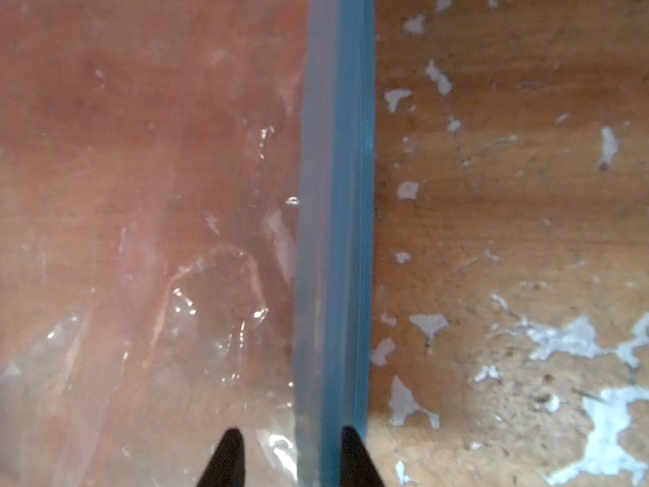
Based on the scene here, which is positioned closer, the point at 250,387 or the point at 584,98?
the point at 584,98

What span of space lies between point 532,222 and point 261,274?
7.4 centimetres

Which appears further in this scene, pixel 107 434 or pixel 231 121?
pixel 107 434

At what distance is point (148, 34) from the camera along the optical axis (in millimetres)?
111

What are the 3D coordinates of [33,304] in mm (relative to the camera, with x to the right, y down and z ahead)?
(-109, 21, 135)

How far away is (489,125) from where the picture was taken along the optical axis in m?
0.102

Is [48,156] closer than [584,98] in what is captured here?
No

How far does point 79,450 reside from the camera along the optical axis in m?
0.144

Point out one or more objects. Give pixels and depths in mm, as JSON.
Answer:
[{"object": "flat zip-top bag", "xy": [81, 163], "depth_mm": 122}]

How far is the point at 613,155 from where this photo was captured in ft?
0.324

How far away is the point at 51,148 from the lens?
4.84 inches

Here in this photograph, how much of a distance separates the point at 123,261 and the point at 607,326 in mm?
140

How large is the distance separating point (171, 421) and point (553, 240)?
0.425ft

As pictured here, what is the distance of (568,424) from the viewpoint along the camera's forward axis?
11.2cm

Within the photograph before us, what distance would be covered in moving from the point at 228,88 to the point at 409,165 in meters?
0.056

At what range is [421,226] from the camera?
10.9 centimetres

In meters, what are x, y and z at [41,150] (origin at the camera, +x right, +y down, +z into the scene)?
(-0.098, -0.030, 0.124)

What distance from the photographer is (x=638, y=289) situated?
0.104m
